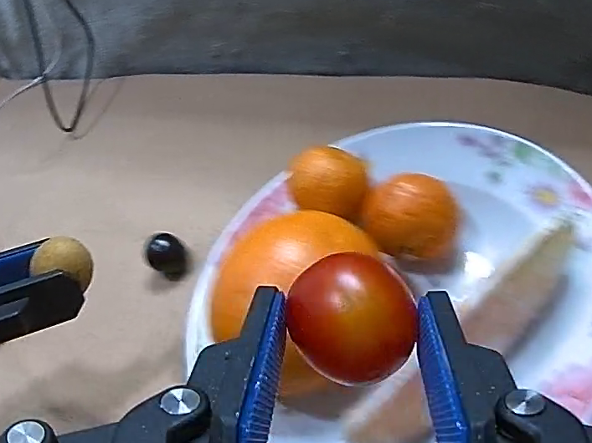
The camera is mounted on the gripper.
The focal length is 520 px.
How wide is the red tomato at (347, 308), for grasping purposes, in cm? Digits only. 2.9
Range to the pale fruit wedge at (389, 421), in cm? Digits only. 15.4
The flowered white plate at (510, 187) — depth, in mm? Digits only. 217
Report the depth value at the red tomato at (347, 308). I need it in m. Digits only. 0.113
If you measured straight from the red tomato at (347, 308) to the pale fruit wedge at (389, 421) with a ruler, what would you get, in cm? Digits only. 6.7
